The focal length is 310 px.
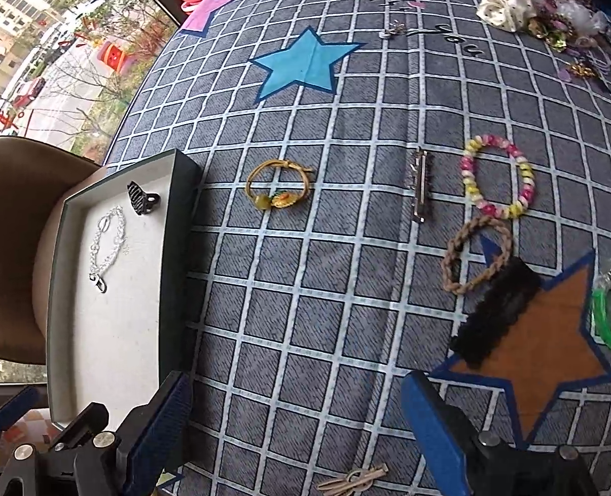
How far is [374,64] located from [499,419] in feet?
1.08

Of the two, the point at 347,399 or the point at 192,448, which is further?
the point at 192,448

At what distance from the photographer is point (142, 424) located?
7.2 cm

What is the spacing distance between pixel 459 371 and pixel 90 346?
14.45 inches

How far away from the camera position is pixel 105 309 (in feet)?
0.94

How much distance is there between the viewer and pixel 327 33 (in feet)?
1.01

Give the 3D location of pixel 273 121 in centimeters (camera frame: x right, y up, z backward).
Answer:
(-3.0, 12.4, -28.5)

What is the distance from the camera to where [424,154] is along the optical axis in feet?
0.74

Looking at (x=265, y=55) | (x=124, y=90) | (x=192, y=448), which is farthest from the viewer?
(x=124, y=90)

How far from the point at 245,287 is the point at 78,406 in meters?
0.28

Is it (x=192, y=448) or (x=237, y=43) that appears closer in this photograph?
(x=192, y=448)

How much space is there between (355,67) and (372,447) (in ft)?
1.10

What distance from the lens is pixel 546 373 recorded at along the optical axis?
6.20 inches

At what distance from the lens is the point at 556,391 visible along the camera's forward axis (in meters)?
0.15

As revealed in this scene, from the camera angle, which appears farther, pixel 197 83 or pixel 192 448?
pixel 197 83

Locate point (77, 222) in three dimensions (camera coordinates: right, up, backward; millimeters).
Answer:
(-306, 46, -341)

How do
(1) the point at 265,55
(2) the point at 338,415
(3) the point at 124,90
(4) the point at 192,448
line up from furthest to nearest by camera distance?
(3) the point at 124,90 > (1) the point at 265,55 > (4) the point at 192,448 > (2) the point at 338,415

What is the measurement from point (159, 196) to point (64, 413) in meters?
0.30

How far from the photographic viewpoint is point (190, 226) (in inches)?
10.97

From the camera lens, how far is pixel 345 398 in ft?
0.65

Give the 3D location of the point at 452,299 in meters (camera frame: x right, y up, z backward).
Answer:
(0.101, -0.032, -0.196)

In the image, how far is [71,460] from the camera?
5.4cm

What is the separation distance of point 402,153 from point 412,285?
0.10 metres
